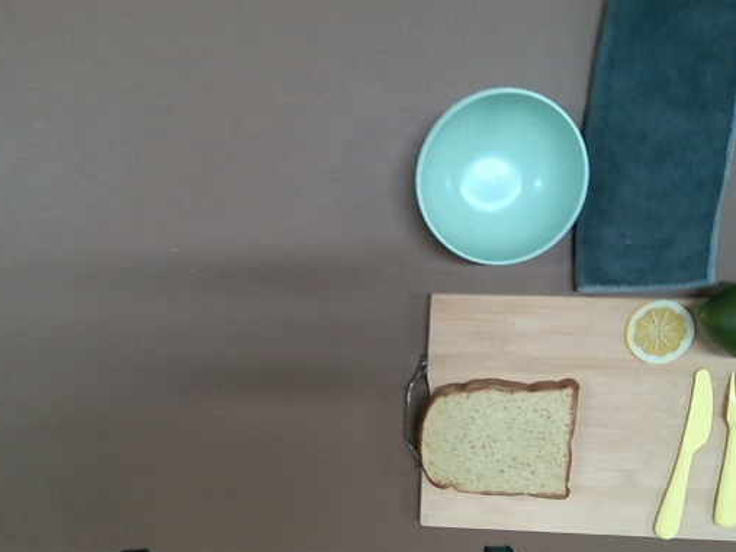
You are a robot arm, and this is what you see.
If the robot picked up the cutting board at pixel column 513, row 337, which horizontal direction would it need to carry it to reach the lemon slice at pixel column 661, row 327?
right
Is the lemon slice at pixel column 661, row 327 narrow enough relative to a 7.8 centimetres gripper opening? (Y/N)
Y
